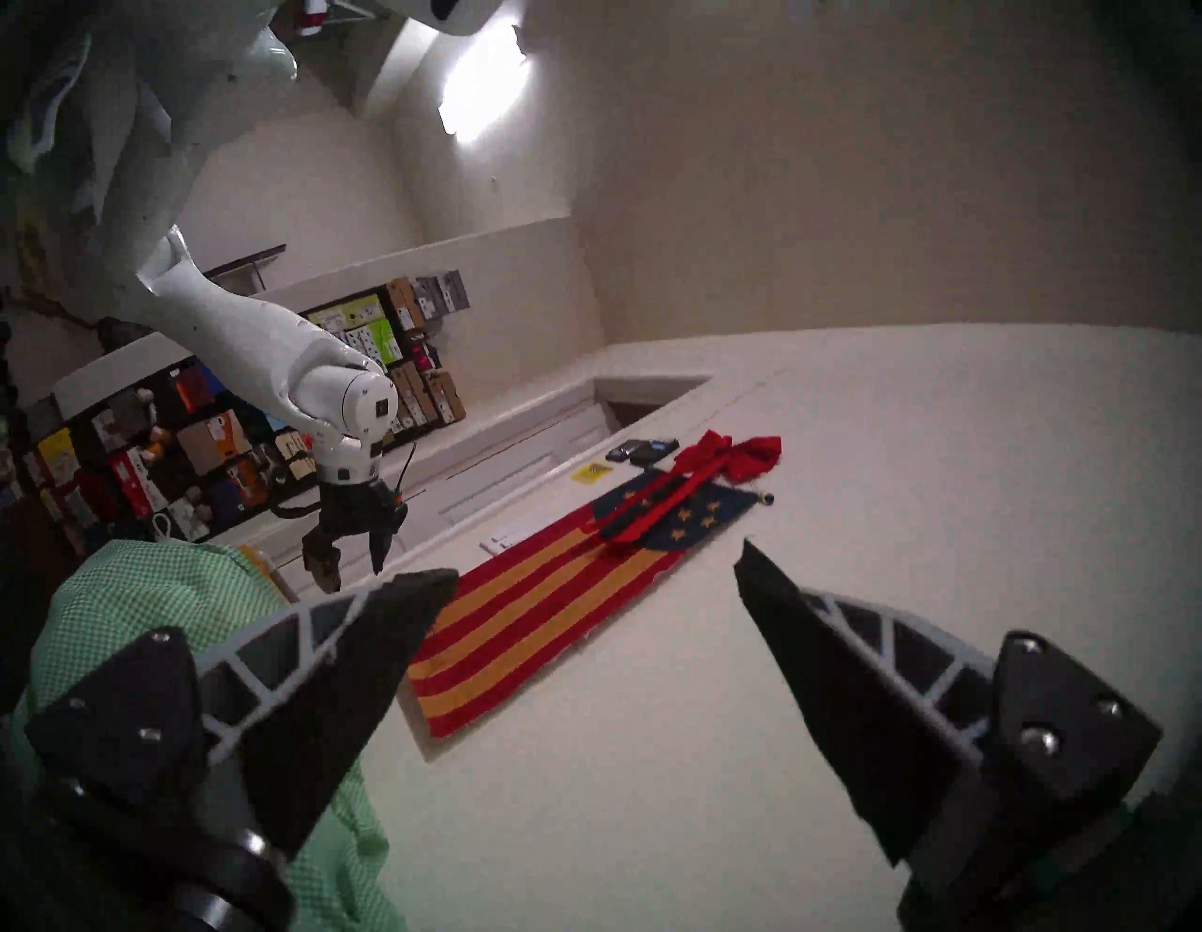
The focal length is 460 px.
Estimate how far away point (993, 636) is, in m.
0.471
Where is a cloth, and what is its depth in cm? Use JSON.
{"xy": [527, 603], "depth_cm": 80.3}
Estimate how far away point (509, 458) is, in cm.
204.9
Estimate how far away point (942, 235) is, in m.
1.385
